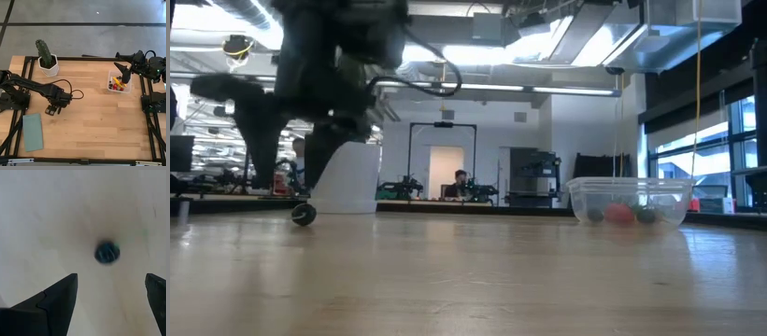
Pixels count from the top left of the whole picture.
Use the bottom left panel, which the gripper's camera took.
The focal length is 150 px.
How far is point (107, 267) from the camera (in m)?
0.176
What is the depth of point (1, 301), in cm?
19.4
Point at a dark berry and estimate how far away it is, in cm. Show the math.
Pixel: (107, 253)
Endpoints: (94, 252), (120, 252)
Apparent span = 120 - 94 = 26 px
Actual span ≈ 2.8 cm
Distance = focal length × actual span / apparent span = 150 × 2.8 / 26 = 16.2 cm
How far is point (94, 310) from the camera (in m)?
0.197
